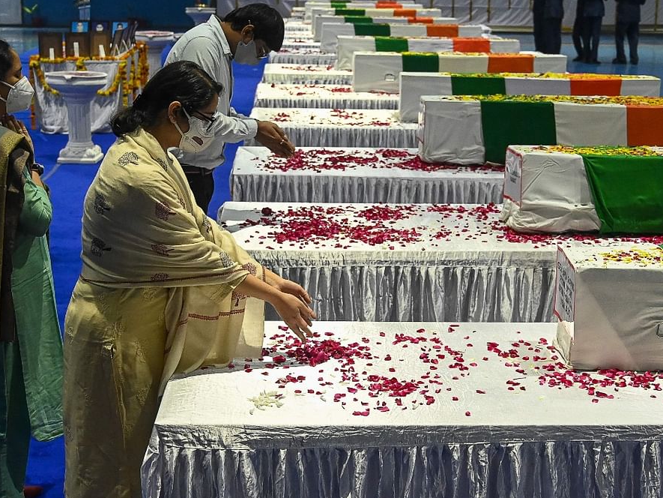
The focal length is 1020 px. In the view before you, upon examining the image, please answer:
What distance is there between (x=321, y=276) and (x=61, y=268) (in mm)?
2444

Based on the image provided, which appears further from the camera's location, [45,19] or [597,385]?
[45,19]

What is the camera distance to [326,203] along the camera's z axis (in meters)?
4.57

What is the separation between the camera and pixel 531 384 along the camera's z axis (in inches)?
97.8

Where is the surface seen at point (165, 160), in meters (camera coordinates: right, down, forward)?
(-0.38, -0.20, 2.34)

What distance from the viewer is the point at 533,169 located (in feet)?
13.0

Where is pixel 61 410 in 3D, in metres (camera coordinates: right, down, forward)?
(-0.76, 0.45, 2.87)

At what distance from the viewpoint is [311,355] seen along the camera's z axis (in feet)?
8.68

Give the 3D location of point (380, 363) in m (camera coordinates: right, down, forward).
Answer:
(0.13, 0.29, 2.61)

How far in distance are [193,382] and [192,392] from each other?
65mm

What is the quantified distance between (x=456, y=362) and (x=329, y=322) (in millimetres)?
459

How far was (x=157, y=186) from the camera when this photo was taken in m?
2.26

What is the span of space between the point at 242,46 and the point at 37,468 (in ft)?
6.04

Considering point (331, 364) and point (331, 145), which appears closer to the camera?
point (331, 364)

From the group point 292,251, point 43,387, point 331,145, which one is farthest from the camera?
point 331,145

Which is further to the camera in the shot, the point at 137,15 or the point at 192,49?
the point at 137,15

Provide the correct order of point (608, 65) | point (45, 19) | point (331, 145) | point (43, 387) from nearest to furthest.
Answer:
point (43, 387)
point (331, 145)
point (608, 65)
point (45, 19)

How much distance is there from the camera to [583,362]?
2.60 metres

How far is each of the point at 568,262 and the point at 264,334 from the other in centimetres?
83

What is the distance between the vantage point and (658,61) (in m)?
16.5

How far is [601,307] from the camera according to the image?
256cm

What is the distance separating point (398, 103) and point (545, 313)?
147 inches

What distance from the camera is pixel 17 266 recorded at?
9.18 feet
